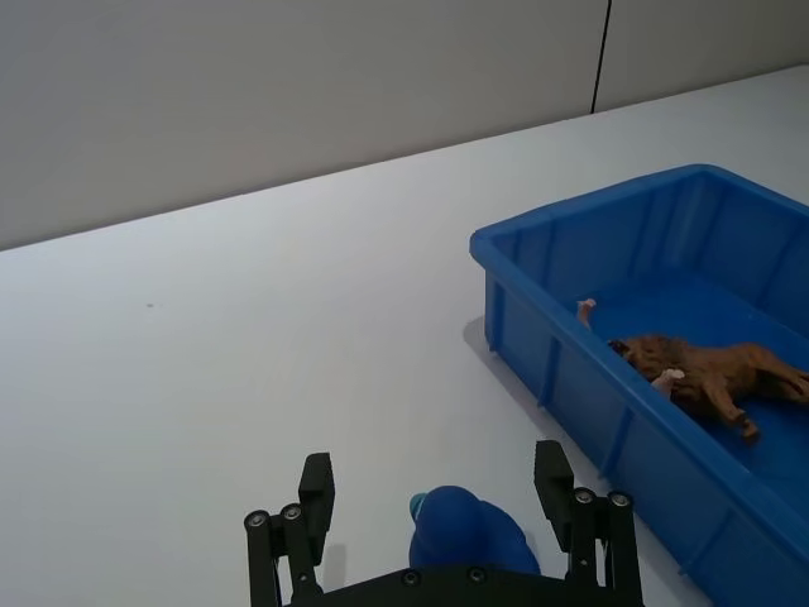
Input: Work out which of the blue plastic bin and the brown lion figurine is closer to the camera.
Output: The brown lion figurine is the nearer one.
